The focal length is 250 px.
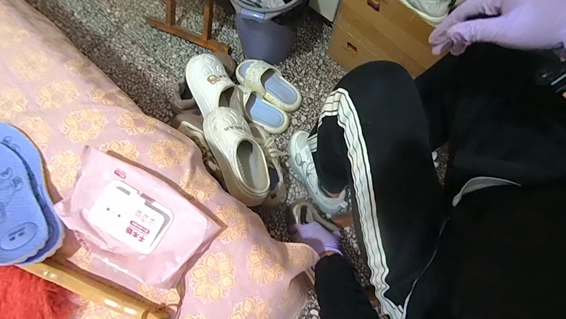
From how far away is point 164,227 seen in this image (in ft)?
1.027

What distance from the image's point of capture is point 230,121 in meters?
0.601

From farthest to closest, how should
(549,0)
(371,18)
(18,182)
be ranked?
(371,18), (18,182), (549,0)

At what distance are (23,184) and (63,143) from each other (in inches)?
2.87

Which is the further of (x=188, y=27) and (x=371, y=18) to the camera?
(x=188, y=27)

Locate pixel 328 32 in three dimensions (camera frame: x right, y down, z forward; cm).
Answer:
(17.0, -47.8, 93.0)

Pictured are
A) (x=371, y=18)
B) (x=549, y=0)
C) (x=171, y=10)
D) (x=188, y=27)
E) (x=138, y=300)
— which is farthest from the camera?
(x=188, y=27)

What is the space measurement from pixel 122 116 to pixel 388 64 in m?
0.425

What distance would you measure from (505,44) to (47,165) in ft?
1.999

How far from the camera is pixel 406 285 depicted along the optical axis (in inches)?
14.03

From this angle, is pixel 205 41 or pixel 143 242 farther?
pixel 205 41

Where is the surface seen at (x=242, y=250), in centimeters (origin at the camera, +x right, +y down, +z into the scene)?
(-5.6, 12.5, 33.7)

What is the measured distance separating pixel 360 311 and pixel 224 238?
237mm

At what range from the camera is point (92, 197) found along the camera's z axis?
1.064 ft

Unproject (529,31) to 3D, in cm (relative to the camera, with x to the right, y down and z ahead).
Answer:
(24.7, -12.9, 24.6)

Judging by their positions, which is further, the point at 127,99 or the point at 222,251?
the point at 127,99

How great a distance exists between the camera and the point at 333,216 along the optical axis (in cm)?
74.1

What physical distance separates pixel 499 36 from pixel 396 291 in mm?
348

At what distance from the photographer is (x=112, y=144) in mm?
374

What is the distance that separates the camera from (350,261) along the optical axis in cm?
71.1

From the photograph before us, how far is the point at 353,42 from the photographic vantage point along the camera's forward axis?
30.29 inches

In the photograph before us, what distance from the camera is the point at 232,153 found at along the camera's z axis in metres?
0.550

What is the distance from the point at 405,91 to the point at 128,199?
16.52 inches
